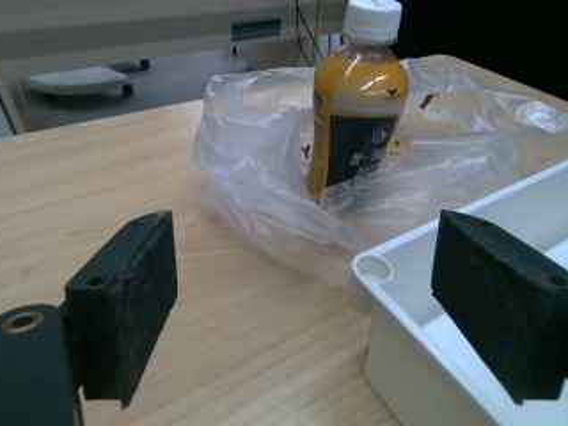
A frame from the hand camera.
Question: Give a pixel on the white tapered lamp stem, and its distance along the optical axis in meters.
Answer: This photo doesn't show any white tapered lamp stem.

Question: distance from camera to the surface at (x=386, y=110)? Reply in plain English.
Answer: Looks like 0.23 m.

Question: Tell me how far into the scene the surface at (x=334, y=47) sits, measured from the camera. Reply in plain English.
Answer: Roughly 1.79 m from the viewpoint.

